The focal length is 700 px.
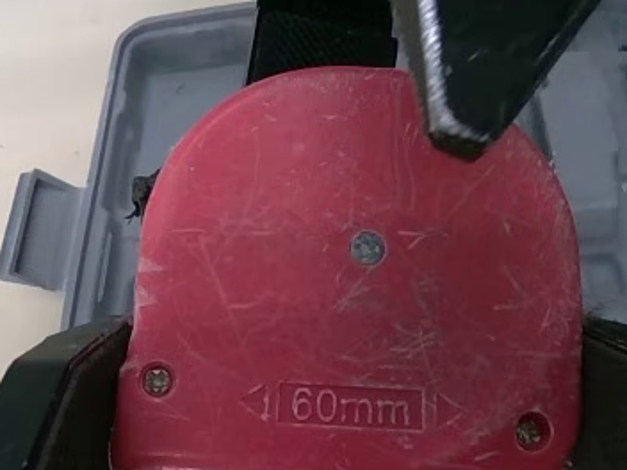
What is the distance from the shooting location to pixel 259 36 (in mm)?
136

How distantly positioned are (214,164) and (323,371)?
3.0 cm

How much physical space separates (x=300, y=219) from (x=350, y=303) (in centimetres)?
1.2

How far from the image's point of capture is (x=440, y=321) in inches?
3.40

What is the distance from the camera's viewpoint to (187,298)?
0.087m

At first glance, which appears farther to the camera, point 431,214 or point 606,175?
point 606,175

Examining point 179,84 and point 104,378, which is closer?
point 104,378

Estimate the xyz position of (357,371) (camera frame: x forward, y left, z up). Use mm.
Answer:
(85, -5, -17)

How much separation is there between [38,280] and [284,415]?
0.485ft

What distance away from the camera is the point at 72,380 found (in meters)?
0.076

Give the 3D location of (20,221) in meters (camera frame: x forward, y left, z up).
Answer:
(0.209, 0.089, 0.004)

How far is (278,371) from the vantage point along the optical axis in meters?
0.085

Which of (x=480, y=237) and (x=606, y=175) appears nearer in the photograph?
(x=480, y=237)

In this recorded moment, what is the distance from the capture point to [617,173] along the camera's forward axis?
207mm

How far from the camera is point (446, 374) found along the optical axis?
0.085 meters

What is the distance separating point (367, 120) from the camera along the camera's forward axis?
0.304ft
